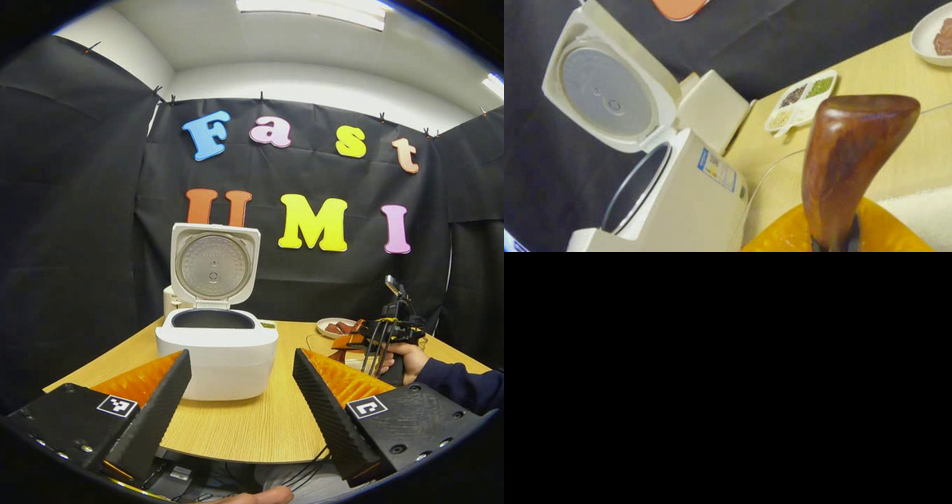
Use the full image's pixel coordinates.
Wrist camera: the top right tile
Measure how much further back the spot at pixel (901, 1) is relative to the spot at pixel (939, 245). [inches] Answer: 12.0
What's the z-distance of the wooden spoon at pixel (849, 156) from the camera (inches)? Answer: 2.9
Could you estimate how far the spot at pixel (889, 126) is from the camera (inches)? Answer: 2.6
